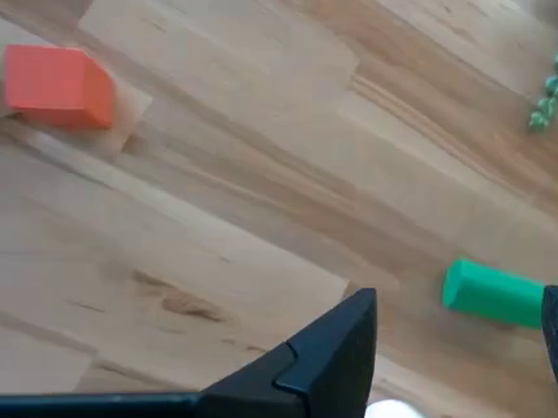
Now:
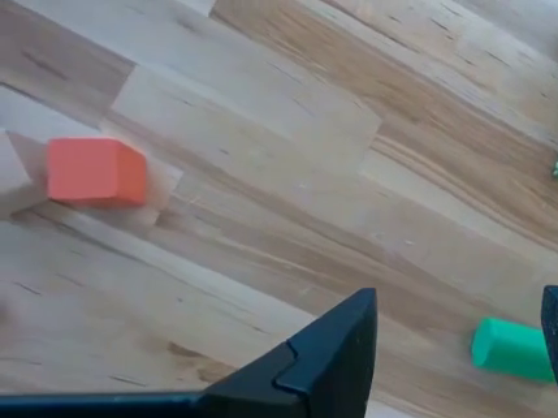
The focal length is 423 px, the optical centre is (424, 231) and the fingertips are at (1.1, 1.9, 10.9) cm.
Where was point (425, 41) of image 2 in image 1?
out of view
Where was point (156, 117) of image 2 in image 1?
[126, 40]
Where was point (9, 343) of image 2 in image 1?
out of view
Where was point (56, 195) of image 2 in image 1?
[14, 104]
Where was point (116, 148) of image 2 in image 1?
[82, 61]
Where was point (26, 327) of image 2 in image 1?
out of view
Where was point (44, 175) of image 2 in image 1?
[1, 85]
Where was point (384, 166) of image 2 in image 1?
[361, 106]
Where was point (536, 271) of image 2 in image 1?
[509, 219]
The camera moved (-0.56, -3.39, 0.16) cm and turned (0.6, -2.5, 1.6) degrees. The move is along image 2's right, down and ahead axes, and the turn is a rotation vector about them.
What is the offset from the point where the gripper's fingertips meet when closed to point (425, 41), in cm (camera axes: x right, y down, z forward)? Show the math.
Match in image 1: out of view, so can't triangulate
Depth by eye ≈ 27.7 cm
Right of the camera = (x − centre x) × depth / focal length = (425 − 424) × 27.7 / 423 = 0.1 cm
Down from the camera = (y − centre y) × depth / focal length = (41 − 231) × 27.7 / 423 = -12.4 cm
Offset = (right, down, depth) − fingertips = (0.1, -12.4, 27.7) − (1.1, 1.9, 10.9) = (-1.0, -14.3, 16.8) cm
Between the fingers? no
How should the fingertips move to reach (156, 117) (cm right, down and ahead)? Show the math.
Match in image 1: (126, 40)
Lens distortion: small
Corrected for the turn = (126, 40) rotated by (-0.6, 2.5, -1.6) degrees = (149, 59)
Disparity in y = 59 − 117 = -58 px
Pixels from centre = 59 − 231 = -172 px
Depth = (focal length × move down − pixels from centre × move ahead) / disparity = (423 × (-3.39) − (-172) × 0.16) / (-58) = (-1433.97 − (-27.52)) / (-58) = -1406.45 / (-58) = 24.2 cm
Right of the camera ≈ -15.6 cm
Down from the camera ≈ -6.5 cm
Offset = (right, down, depth) − fingertips = (-15.6, -6.5, 24.2) − (1.1, 1.9, 10.9) = (-16.7, -8.4, 13.3) cm
Between the fingers? no
